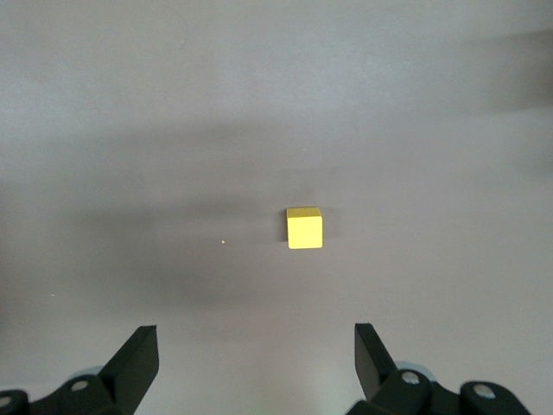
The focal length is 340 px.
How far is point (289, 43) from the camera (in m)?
0.46
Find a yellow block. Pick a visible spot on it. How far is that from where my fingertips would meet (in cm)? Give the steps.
Where the fingertips would meet: pixel (256, 330), depth ≈ 16.4 cm
Yellow block: pixel (304, 220), depth ≈ 48.4 cm
Ahead = object depth - fingertip depth = 48.4 - 16.4 = 32.0 cm
Right of the fingertips ≈ 4.8 cm
Down from the fingertips ≈ -4.2 cm
Distance = sqrt(ahead^2 + right^2 + down^2) = sqrt(32.0^2 + 4.8^2 + (-4.2)^2) = 32.6 cm
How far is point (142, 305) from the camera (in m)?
0.58
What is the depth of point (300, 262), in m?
0.56
